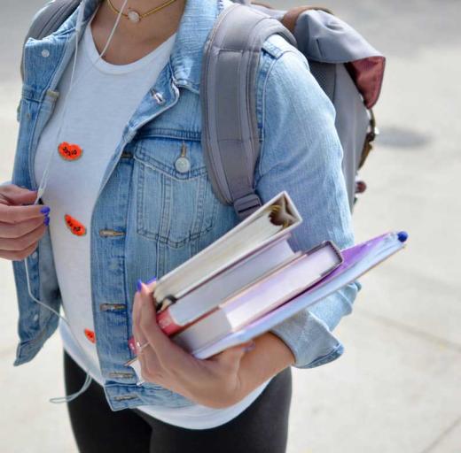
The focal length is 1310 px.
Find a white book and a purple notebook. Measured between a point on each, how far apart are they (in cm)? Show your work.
White book: at (261, 296), depth ≈ 142.7 cm
Purple notebook: at (314, 293), depth ≈ 143.2 cm
Difference in the image plane ≈ 5.8 cm
Depth difference = 143.2 - 142.7 = 0.5 cm
Distance = sqrt(difference in the image plane^2 + depth difference^2) = sqrt(5.8^2 + 0.5^2) = 5.8 cm
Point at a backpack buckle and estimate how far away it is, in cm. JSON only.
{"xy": [246, 205], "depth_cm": 166.3}
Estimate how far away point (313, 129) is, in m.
1.624
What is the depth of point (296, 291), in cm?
143.5
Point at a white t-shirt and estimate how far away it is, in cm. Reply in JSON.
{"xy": [81, 195], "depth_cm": 177.2}
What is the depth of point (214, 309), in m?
1.429
